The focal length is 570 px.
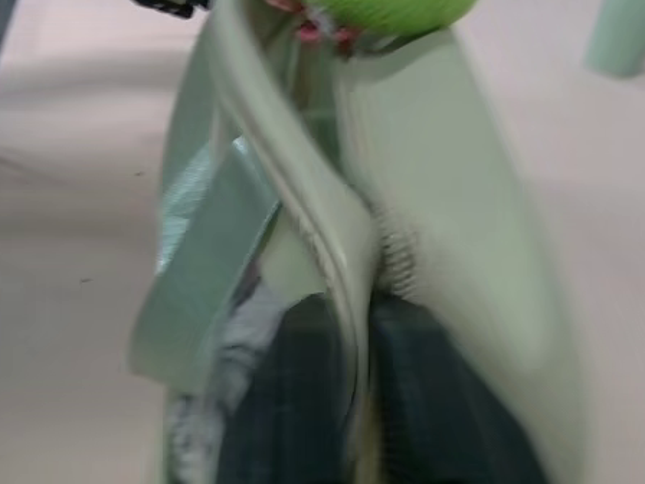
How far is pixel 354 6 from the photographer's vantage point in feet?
0.449

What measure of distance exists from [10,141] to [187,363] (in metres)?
0.302

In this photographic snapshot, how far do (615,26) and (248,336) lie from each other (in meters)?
0.543

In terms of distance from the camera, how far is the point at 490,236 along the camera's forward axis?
0.109m

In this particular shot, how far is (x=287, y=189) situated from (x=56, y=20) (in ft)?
1.632

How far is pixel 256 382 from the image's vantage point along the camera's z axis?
0.070 meters

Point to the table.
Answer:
(12, 383)

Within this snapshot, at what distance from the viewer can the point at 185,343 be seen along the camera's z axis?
12.3 cm

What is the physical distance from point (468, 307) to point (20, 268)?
254mm

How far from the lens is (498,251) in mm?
107

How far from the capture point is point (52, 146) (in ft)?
1.177

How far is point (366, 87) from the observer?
133 millimetres

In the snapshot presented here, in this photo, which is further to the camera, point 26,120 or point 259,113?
point 26,120

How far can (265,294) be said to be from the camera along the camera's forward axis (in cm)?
10.5

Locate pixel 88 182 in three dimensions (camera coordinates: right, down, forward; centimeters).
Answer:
(-14.1, -3.6, 33.6)

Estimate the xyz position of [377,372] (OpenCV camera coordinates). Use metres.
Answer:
(0.007, 0.018, 0.076)

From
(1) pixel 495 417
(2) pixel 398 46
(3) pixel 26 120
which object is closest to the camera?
(1) pixel 495 417

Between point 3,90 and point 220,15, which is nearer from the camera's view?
point 220,15
